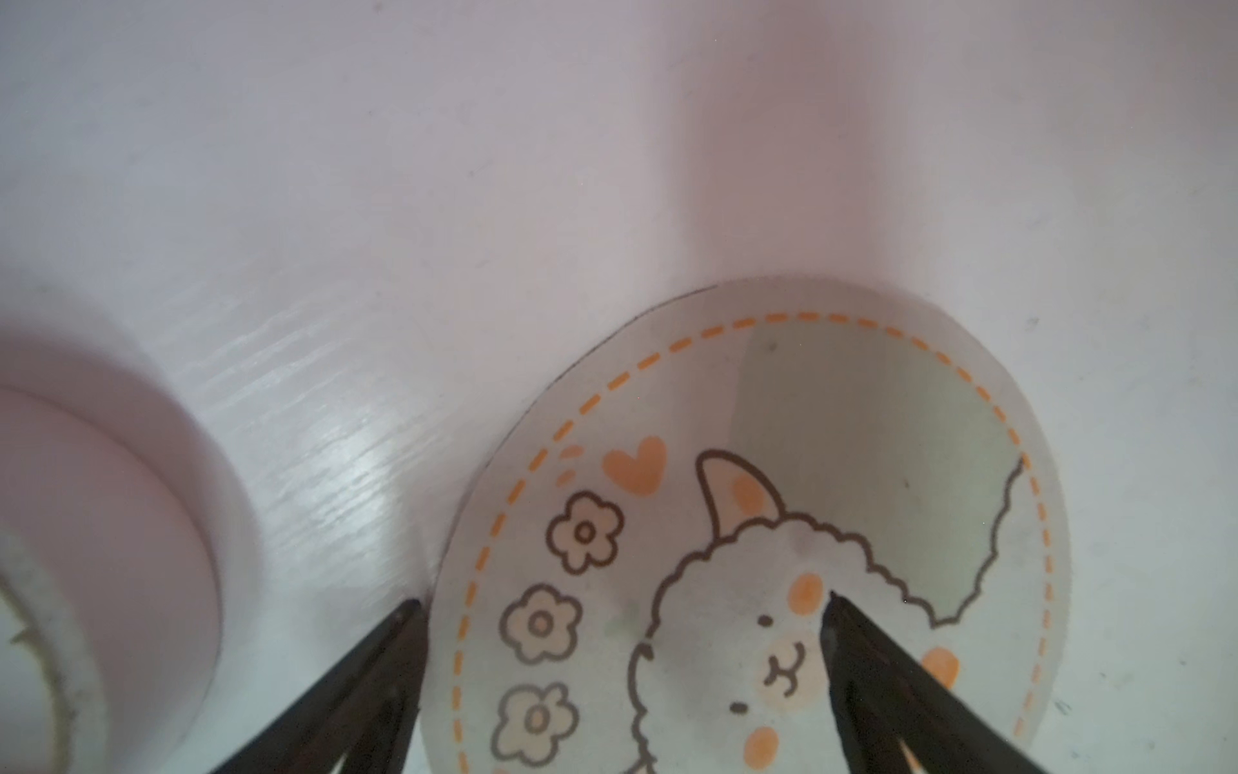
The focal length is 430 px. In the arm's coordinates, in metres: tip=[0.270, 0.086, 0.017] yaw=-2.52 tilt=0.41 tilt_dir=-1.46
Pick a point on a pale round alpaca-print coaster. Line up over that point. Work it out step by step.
Pale round alpaca-print coaster: at (788, 444)
Where the gripper would land: (613, 609)
Error right in the image: about 0.043 m
Error up in the image: about 0.034 m
Image right, in the arm's axes = (cos(yaw), sin(yaw)) = (cos(-2.52), sin(-2.52)) = (-0.813, -0.582)
Image up, in the arm's axes = (-sin(yaw), cos(yaw)) = (0.582, -0.813)
Move = error right * image right + error up * image up = 0.043 * (-0.813, -0.582) + 0.034 * (0.582, -0.813) = (-0.015, -0.053) m
New position = tip + move = (0.270, 0.086) + (-0.015, -0.053) = (0.255, 0.033) m
Length of the move = sqrt((-0.015)^2 + (-0.053)^2) = 0.055 m
Already lined up (within 0.02 m)? 0.055 >= 0.02, so no
